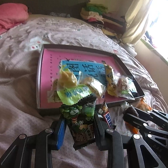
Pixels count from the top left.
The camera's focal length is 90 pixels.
> Camera-to-point at <139, 103> range in millimeters? Number only.
228
> Would you say the dark green pea packet @ <82, 122> sits under 200 millimeters away from the camera?
Yes.
> quick q: the point at <18, 110> farther from cam than the point at <109, 31>?
No.
